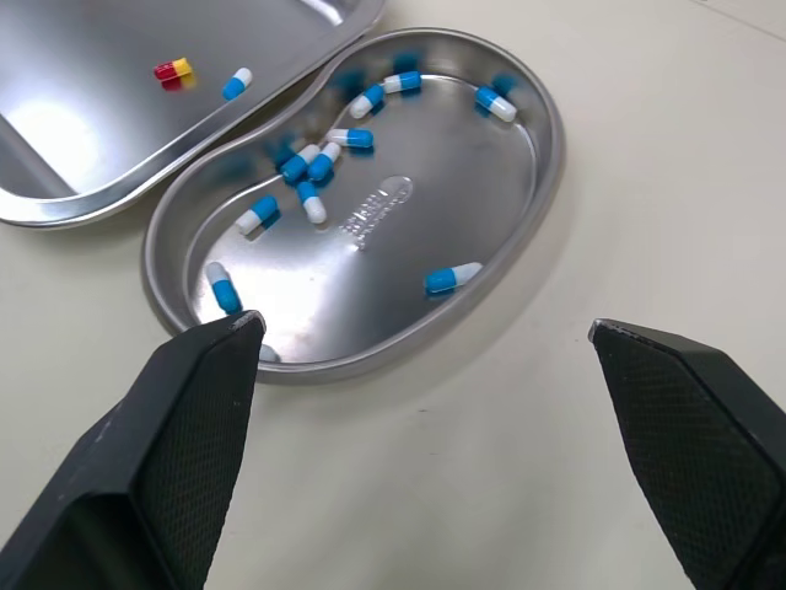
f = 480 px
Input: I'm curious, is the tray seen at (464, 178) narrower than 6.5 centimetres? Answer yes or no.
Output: no
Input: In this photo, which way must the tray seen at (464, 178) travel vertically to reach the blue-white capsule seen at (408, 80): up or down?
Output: up
